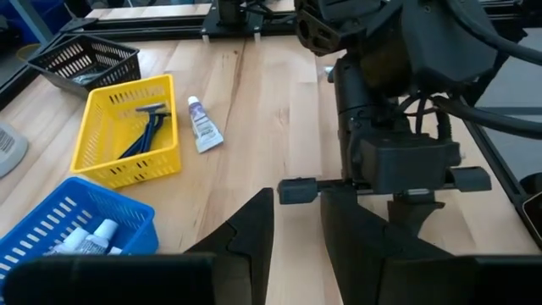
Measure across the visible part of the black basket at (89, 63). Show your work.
Real span: about 14.6 cm
Opposite edges: (47, 78), (135, 48)
Span in the image = sqrt((135 - 47)^2 + (78 - 48)^2) = 93 px
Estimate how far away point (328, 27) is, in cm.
21.9
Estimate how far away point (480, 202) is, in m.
0.298
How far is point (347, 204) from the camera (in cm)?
8.7
